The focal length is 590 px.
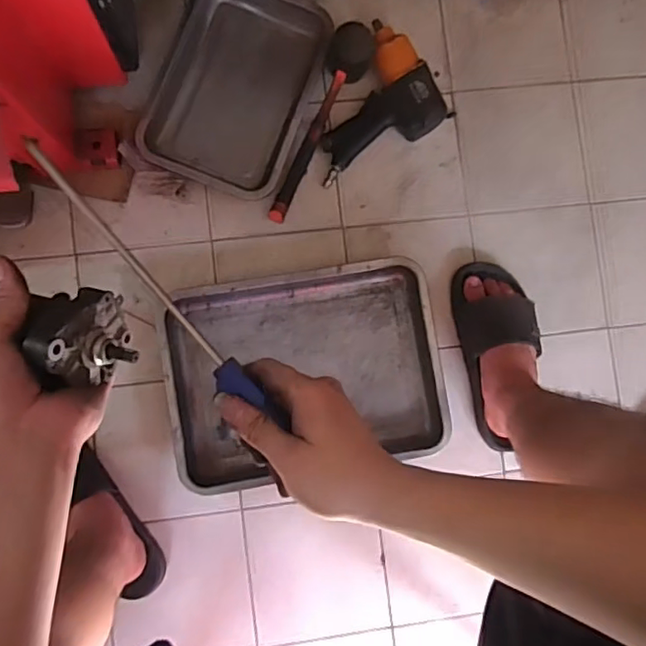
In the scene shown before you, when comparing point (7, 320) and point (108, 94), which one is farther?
point (108, 94)

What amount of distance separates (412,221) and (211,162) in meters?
0.32

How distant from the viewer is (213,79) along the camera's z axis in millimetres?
917

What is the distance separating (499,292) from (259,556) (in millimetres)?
537

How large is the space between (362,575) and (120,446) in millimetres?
411

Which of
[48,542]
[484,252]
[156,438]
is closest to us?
[48,542]

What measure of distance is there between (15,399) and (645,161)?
101.3 cm

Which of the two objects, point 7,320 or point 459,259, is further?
point 459,259

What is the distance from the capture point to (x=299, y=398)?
37.6 centimetres

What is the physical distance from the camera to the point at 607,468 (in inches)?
18.00

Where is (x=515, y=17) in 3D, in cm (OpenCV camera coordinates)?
(31.7, -50.3, 96.6)

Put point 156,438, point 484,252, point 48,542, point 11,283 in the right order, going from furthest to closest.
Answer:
1. point 484,252
2. point 156,438
3. point 11,283
4. point 48,542

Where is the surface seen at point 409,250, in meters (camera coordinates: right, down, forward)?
(0.136, -0.114, 0.918)

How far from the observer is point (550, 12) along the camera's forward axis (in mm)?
973

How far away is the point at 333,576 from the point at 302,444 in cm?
61.0

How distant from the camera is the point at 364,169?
0.91 m

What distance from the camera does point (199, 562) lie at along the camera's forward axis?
0.85 meters

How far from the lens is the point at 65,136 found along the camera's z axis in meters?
0.85

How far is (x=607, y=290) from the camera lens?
0.95 metres

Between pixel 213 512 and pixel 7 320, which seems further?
pixel 213 512

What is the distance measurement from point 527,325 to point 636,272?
0.786ft

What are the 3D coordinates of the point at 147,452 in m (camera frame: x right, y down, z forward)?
(-0.257, 0.190, 0.860)

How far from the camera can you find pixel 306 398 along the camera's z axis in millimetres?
376
